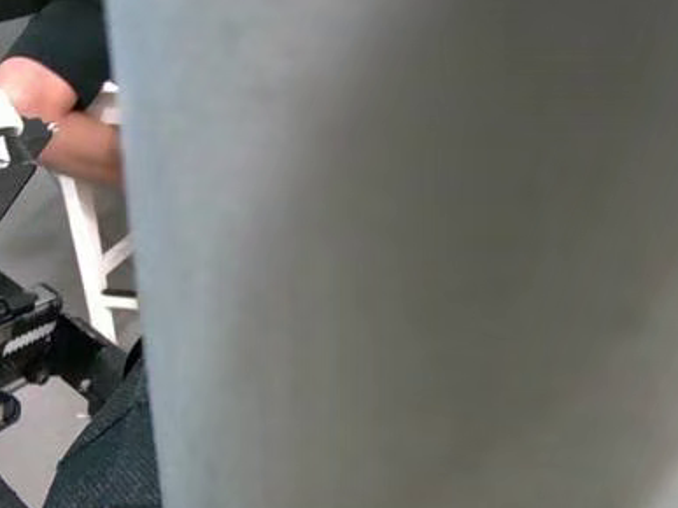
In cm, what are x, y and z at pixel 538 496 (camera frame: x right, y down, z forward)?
(1.5, 1.8, 5.4)

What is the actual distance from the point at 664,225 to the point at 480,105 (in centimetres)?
1.4

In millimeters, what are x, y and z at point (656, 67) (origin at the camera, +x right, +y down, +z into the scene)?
(18, -11, 42)

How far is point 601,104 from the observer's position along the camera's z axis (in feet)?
0.139

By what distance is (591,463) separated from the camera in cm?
5.3

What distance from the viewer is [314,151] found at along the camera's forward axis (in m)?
0.045

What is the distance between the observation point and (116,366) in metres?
0.240

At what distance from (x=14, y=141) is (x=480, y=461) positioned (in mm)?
201

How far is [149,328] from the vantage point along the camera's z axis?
2.32 inches

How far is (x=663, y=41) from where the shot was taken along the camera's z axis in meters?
0.041

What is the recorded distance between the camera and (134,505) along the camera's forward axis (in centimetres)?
6.5

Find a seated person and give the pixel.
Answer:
(49, 41)

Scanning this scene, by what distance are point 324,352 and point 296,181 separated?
0.013 m

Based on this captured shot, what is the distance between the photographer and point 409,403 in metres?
0.051
